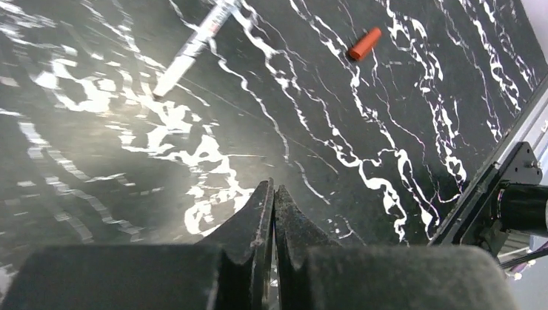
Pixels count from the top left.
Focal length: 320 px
Given the cap at column 363, row 44 and the pen at column 202, row 33, return the one farther from the camera. Tell me briefly.
The cap is the more distant one.
Depth order question: does pixel column 85, row 27 come after pixel column 401, row 177 going away from the camera? Write 1 for yes and 0 for no.
0
Out of pixel column 161, row 174 and pixel column 498, row 69, which one is the farther away? Tell me briefly.
Farther: pixel column 498, row 69
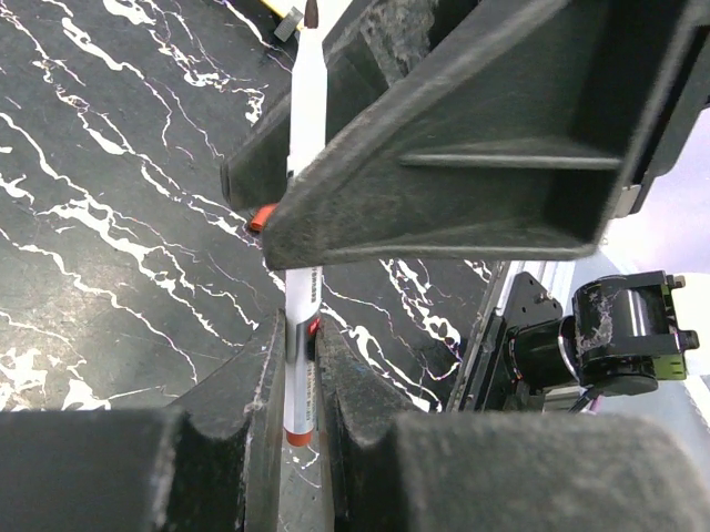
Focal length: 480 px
Given the slim white pen at column 301, row 144 and pixel column 608, row 365, return the one farther from the camera. Tell me briefly.
Pixel column 608, row 365 is the more distant one.
Depth order question: does pixel column 653, row 283 come after pixel column 702, row 233 going away from the camera? Write 1 for yes and 0 for no.
0
Out of pixel column 426, row 202 and pixel column 233, row 397, which one is the farther away? Tell me briefly.
Farther: pixel column 426, row 202
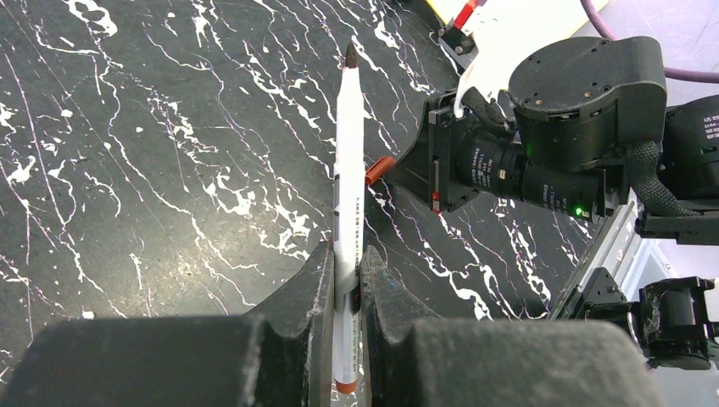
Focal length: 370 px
Given the slim white pen at column 348, row 161 and pixel column 127, row 148, return the one farther from the camera. Tell me briefly.
Pixel column 127, row 148 is the more distant one.
Depth order question: does pixel column 189, row 97 come after pixel column 357, row 129 going away from the camera? Write 1 for yes and 0 for no.
1
Out of pixel column 352, row 210 and pixel column 158, row 122, which one is the farther away? Tell me briefly.
Farther: pixel column 158, row 122
